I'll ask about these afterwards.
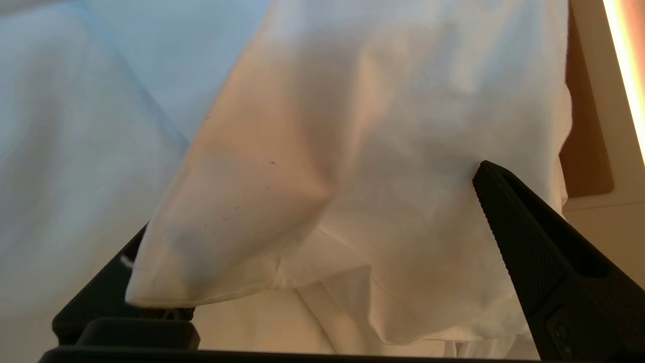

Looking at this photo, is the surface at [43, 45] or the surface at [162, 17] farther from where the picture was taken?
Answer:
The surface at [162, 17]
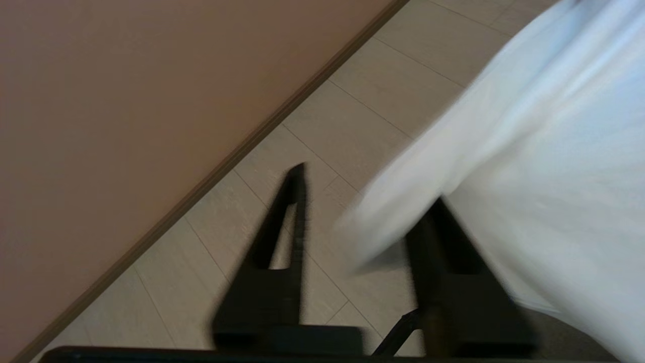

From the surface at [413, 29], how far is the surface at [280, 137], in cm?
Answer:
~50.3 cm
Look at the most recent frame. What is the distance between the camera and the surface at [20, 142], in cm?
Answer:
~56.6 cm
